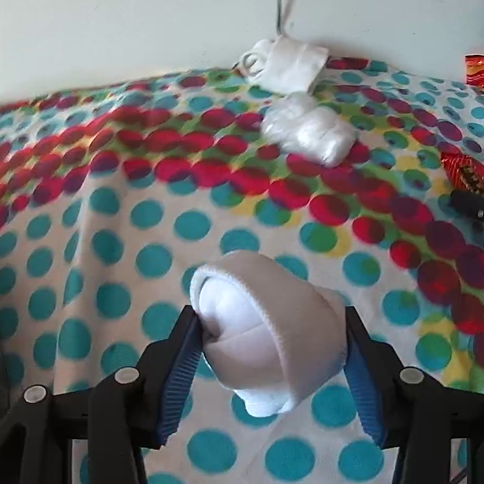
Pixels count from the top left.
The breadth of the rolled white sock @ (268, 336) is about 4cm.
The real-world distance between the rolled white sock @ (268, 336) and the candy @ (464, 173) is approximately 22cm.
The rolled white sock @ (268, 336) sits 8cm from the camera.
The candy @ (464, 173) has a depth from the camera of 22cm.
